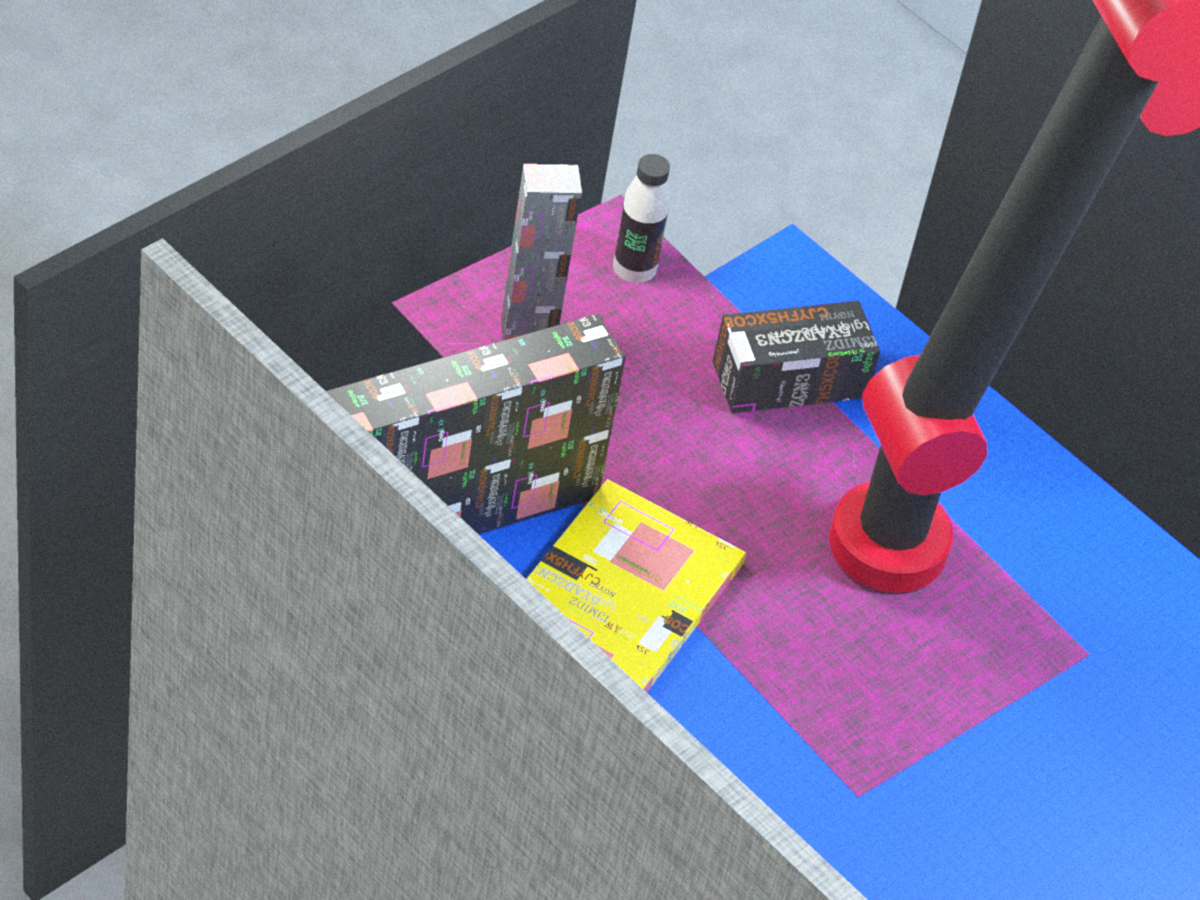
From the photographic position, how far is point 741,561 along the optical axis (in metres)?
2.89

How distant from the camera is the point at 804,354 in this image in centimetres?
298.5

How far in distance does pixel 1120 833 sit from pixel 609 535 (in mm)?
515

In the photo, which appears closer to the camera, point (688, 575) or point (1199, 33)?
point (1199, 33)

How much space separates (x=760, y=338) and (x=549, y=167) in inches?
10.20

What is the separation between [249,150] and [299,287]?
1.26m

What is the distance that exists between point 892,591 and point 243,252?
0.68m

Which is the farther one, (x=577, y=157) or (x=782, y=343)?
(x=577, y=157)

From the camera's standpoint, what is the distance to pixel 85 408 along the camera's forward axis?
3000 mm

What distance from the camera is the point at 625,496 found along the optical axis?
9.558ft

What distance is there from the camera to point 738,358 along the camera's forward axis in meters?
2.98

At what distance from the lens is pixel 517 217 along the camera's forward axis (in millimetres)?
2943

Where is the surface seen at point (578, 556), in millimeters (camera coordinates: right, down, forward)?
(-19, 94, 2861)

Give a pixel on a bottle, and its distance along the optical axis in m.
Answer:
(643, 221), 3.049 m

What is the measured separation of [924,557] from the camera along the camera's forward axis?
2.88 meters

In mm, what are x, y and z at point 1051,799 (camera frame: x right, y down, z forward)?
(385, 298, 2771)

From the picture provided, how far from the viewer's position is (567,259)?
2.95 m

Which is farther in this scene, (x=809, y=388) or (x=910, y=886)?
(x=809, y=388)

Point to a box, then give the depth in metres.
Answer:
(795, 356), 2.982 metres
